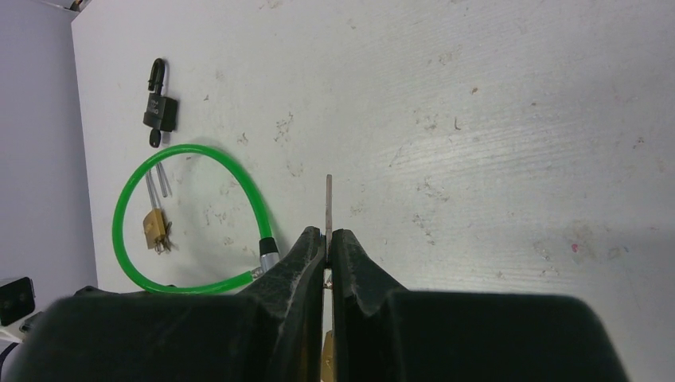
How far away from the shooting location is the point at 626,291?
0.703 feet

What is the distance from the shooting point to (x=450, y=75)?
27.2 cm

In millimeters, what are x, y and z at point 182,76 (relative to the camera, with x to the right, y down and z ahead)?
(-220, -164, 495)

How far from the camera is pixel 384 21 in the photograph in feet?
0.997

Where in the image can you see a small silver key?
[327,205]

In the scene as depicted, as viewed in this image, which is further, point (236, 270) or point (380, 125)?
point (236, 270)

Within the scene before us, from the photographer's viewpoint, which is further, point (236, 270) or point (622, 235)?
point (236, 270)

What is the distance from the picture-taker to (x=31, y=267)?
672 millimetres

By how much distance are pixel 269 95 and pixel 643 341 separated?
38.0cm

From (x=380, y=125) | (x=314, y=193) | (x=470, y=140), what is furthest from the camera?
(x=314, y=193)

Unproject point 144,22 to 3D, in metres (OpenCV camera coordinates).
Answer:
(-0.308, -0.271, 0.553)

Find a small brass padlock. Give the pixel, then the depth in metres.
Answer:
(154, 227), 0.538 metres

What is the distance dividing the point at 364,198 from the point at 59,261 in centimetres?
72.5

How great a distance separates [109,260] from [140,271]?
0.133m

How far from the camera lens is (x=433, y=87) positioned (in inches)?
11.06

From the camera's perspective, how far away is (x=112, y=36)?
2.049 feet

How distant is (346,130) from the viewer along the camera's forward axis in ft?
1.093

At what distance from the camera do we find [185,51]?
48.8cm

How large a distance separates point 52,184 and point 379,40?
755 millimetres
